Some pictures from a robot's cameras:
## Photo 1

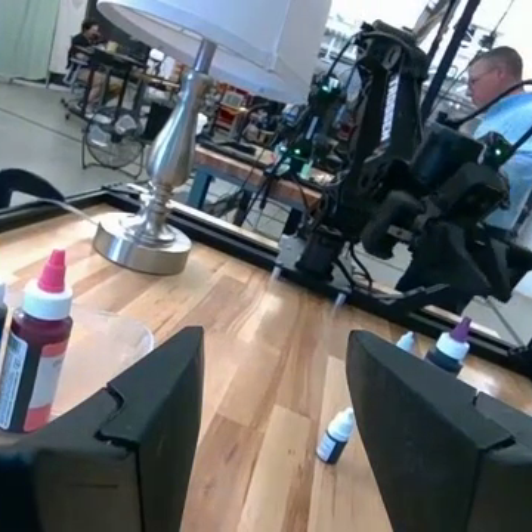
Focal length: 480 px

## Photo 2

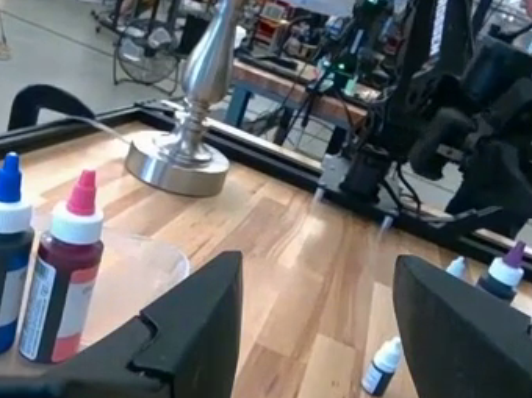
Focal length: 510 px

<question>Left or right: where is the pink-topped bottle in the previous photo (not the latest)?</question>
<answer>Left</answer>
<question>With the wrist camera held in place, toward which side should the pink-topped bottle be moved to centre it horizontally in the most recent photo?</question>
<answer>Right</answer>
